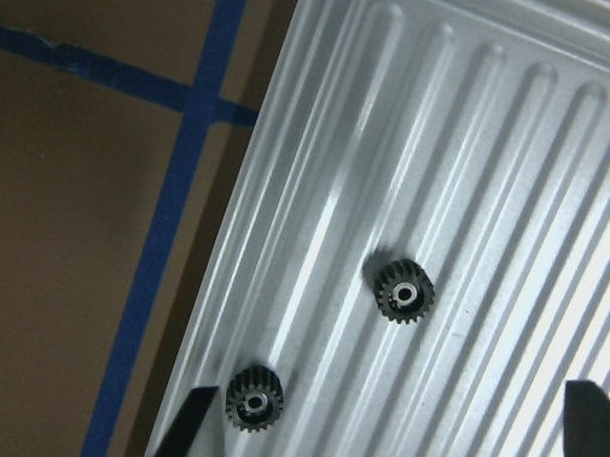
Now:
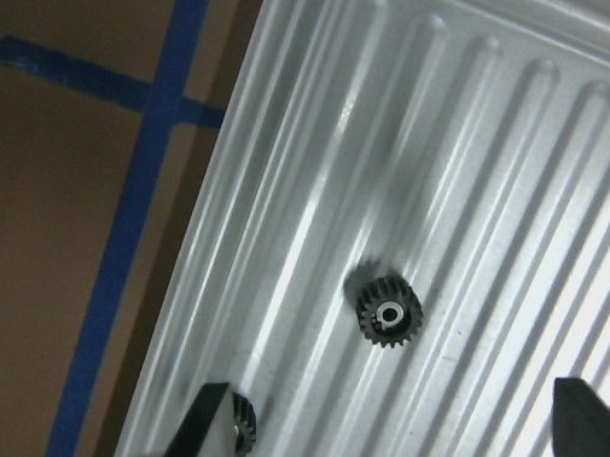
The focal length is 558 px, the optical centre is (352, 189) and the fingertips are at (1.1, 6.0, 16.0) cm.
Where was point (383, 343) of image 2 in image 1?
[398, 320]
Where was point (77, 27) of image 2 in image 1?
[125, 35]
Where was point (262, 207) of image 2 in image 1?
[289, 197]
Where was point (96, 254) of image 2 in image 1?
[139, 239]
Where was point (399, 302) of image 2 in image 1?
[413, 283]
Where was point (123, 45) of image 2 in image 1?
[166, 51]
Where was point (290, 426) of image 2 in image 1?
[313, 397]
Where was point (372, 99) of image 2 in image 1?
[389, 100]
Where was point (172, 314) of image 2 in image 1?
[208, 295]
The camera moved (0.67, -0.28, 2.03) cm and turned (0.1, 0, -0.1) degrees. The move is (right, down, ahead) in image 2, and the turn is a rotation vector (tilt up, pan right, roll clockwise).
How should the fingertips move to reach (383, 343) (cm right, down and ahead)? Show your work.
Match in image 1: (398, 320)
Lens distortion: small
With the camera's turn undone = (398, 320) rotated by (-0.1, 0, 0.1) degrees = (398, 321)
Shift in y = 321 - 343 = -22 px
Pixels from centre = 321 - 189 = 132 px
Depth = (focal length * move down - pixels from centre * move ahead) / shift = (558 * (-0.28) - 132 * 2.03) / (-22) = (-156.24 - 267.96) / (-22) = -424.2 / (-22) = 19.3 cm
Right of the camera = (x - centre x) * depth / focal length = (383 - 352) * 19.3 / 558 = 1.1 cm
Down from the camera = (y - centre y) * depth / focal length = (343 - 189) * 19.3 / 558 = 5.3 cm
From the fingertips = (right, down, depth) - fingertips = (1.1, 5.3, 19.3) - (1.1, 6.0, 16.0) = (0.0, -0.7, 3.3) cm
Between the fingers? no
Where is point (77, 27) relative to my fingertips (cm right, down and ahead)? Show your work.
Match in image 1: (125, 35)
Lens distortion: small
With the camera's turn undone = (125, 35) rotated by (-0.1, 0, 0.1) degrees = (125, 36)
Shift in x = 125 - 77 = 48 px
Pixels from centre = 125 - 352 = -227 px
Depth = (focal length * move right - pixels from centre * move ahead) / shift = (558 * 0.67 - (-227) * 2.03) / 48 = (373.86 - (-460.81)) / 48 = 834.67 / 48 = 17.4 cm
Right of the camera = (x - centre x) * depth / focal length = (77 - 352) * 17.4 / 558 = -8.6 cm
Down from the camera = (y - centre y) * depth / focal length = (27 - 189) * 17.4 / 558 = -5.1 cm
From the fingertips = (right, down, depth) - fingertips = (-8.6, -5.1, 17.4) - (1.1, 6.0, 16.0) = (-9.7, -11.1, 1.4) cm
Between the fingers? no
